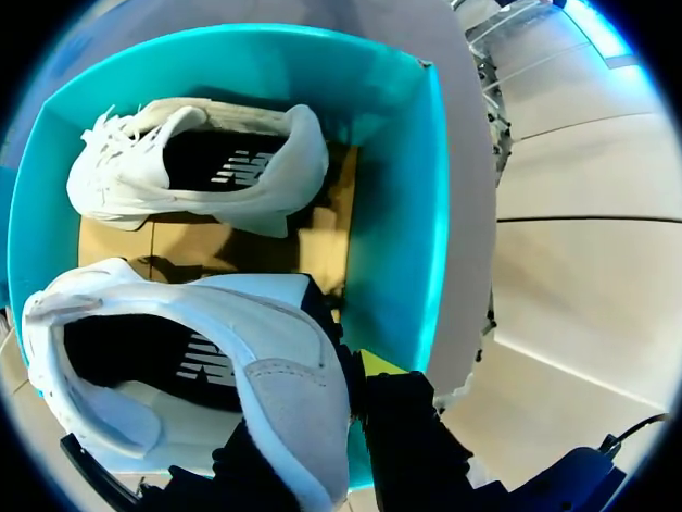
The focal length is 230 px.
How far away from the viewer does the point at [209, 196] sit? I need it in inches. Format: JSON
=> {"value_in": 5}
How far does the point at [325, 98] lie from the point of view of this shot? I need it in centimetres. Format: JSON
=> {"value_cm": 15}
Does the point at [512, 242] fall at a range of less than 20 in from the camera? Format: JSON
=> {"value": false}
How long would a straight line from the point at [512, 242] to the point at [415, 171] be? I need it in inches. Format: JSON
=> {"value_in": 47}
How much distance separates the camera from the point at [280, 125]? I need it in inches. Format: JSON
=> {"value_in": 5}
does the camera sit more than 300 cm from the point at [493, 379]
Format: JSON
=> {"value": false}
